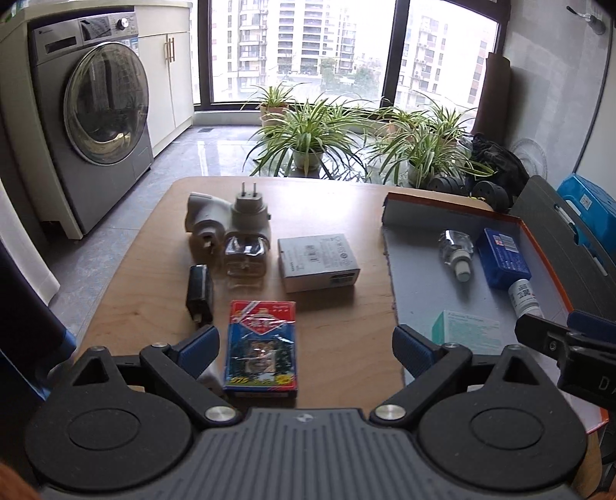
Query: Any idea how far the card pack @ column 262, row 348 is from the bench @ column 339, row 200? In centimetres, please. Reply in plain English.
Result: Straight-line distance, the card pack @ column 262, row 348 to the bench @ column 339, row 200: 26.6 centimetres.
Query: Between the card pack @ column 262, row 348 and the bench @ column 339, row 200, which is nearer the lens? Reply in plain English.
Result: Between the bench @ column 339, row 200 and the card pack @ column 262, row 348, the one more in the foreground is the card pack.
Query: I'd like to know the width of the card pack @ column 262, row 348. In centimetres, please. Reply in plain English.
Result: The card pack @ column 262, row 348 is roughly 5.6 centimetres across.
